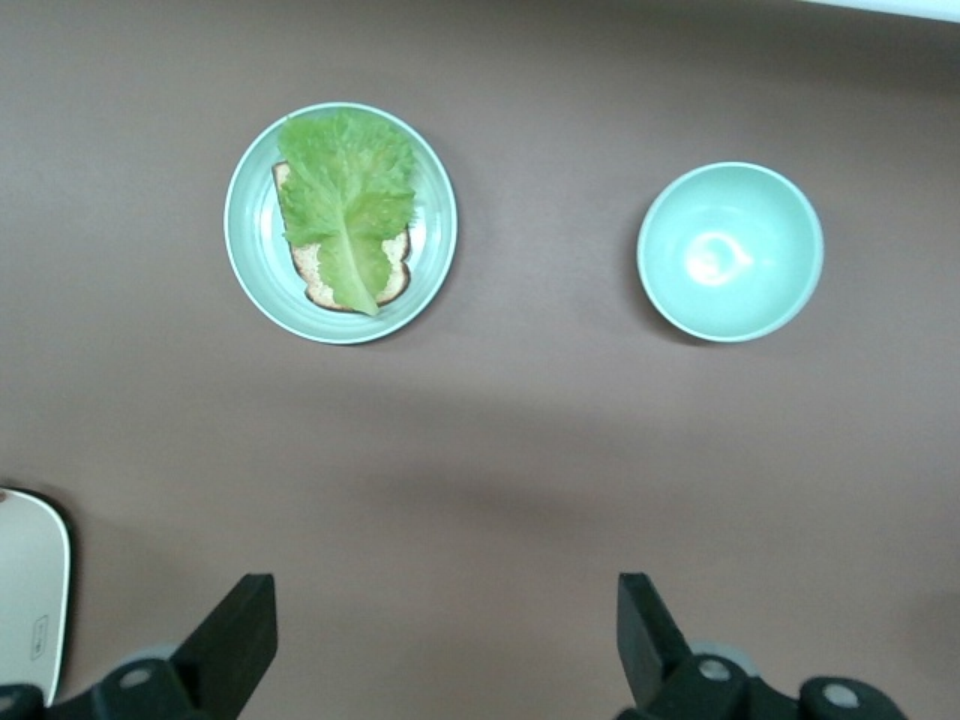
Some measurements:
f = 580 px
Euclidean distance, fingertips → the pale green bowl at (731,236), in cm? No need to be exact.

The distance from the fingertips to the pale green bowl at (731,236) is 41 cm.

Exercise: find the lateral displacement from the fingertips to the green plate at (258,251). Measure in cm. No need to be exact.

In the left-right direction, the green plate at (258,251) is displaced from the claw by 19 cm to the left.

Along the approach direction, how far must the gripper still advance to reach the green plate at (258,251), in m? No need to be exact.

Along the gripper's pointing direction, the green plate at (258,251) lies ahead of the fingertips by 0.35 m.

